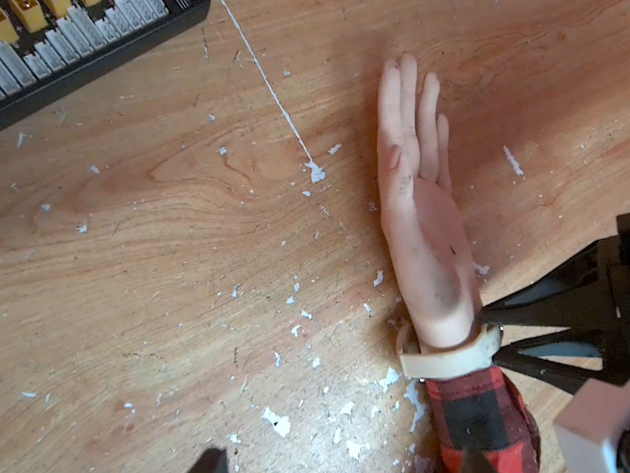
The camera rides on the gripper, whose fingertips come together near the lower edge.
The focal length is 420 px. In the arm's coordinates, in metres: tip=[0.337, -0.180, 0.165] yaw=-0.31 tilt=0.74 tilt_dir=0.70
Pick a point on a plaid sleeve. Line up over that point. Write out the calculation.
Plaid sleeve: pixel (476, 403)
Spot straight below the gripper: (224, 367)
Gap right in the image ≈ 0.144 m
Gap up in the image ≈ -0.026 m
Image right, in the arm's axes = (cos(yaw), sin(yaw)) = (cos(-0.31), sin(-0.31)) = (0.952, -0.305)
Image up, in the arm's axes = (-sin(yaw), cos(yaw)) = (0.305, 0.952)
Move = gap right × image right + gap up × image up = 0.144 × (0.952, -0.305) + (-0.026) × (0.305, 0.952) = (0.129, -0.069) m
Goal = tip + move = (0.337, -0.180) + (0.129, -0.069) = (0.466, -0.249) m
Length of the move = √(0.129² + (-0.069)²) = 0.146 m
Already lined up (within 0.02 m)? 0.146 ≥ 0.02, so no
